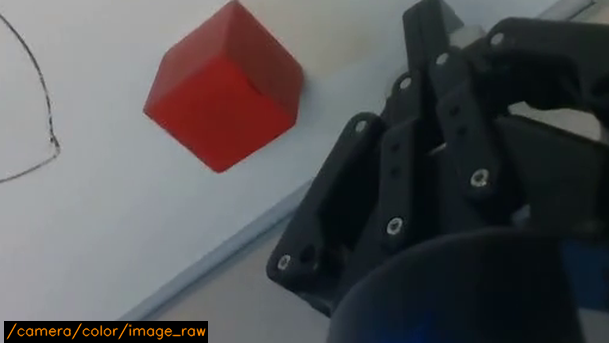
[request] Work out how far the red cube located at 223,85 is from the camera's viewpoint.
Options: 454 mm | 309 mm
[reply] 309 mm
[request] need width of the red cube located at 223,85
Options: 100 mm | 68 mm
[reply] 68 mm
